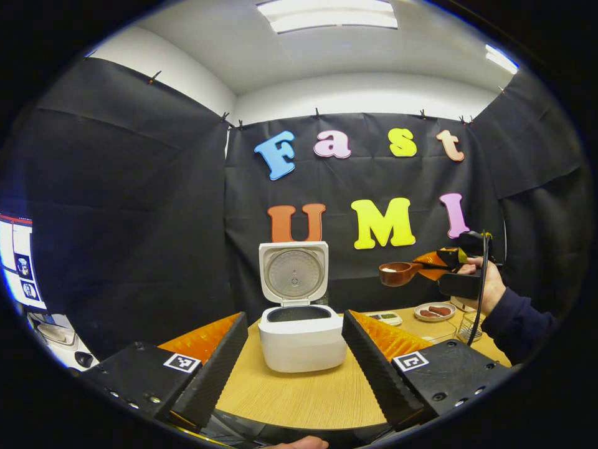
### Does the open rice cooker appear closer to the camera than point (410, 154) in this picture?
yep

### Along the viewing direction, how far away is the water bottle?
I'd need a view that shows the water bottle, and this one doesn't.

